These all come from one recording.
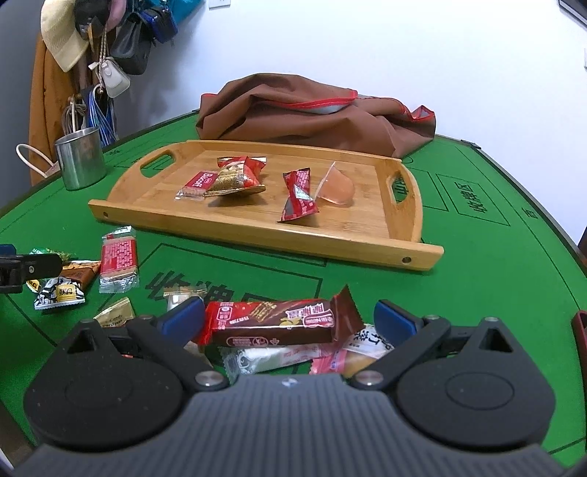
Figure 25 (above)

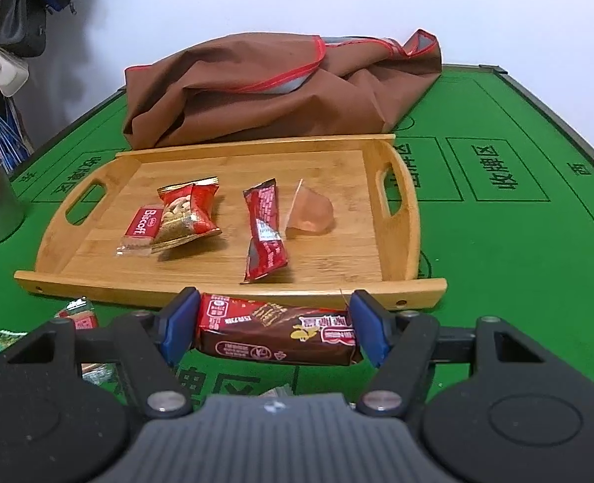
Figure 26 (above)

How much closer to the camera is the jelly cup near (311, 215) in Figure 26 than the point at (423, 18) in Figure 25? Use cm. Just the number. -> 25.1
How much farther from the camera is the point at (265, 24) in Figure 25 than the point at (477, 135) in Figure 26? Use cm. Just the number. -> 23.4
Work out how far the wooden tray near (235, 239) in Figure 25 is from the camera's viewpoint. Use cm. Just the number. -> 24.2
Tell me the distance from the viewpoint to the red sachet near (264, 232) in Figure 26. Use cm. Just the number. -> 30.2
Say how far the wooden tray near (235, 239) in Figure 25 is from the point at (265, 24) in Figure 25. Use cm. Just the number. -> 84.7
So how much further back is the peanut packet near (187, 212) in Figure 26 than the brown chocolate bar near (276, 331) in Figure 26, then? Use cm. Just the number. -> 18.3
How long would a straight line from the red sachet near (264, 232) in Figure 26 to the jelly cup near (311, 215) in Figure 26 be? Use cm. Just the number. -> 4.6
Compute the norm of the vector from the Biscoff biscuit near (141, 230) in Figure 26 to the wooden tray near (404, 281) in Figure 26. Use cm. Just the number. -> 24.6
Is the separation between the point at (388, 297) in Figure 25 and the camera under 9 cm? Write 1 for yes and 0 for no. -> 0
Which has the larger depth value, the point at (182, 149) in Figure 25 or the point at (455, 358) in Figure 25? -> point at (182, 149) in Figure 25
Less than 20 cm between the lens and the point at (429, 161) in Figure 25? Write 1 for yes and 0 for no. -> 0
